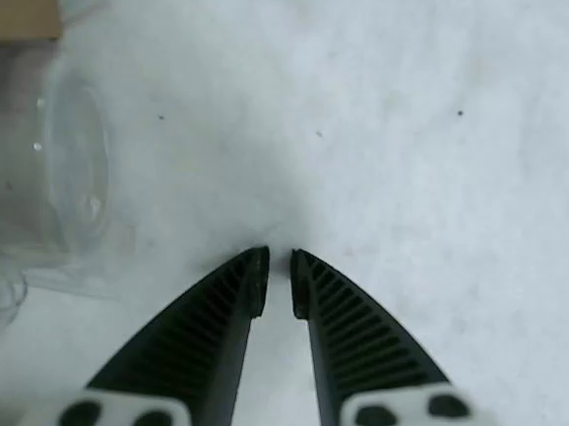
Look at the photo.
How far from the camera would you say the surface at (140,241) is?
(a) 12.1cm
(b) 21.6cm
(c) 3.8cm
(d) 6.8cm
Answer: a
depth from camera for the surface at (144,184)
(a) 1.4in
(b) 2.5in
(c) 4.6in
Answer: c
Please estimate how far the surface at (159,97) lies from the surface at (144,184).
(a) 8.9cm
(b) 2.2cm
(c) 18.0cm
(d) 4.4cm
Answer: b
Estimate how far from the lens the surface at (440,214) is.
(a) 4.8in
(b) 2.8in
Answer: a
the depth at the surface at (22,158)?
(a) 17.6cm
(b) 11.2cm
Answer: b
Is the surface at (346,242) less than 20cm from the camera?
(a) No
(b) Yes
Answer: b
